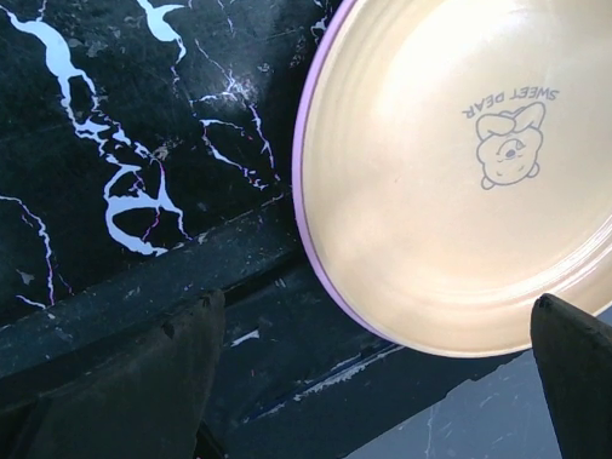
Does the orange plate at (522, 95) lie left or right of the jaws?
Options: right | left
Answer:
right
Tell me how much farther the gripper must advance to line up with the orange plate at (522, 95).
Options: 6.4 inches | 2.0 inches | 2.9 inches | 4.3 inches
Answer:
4.3 inches
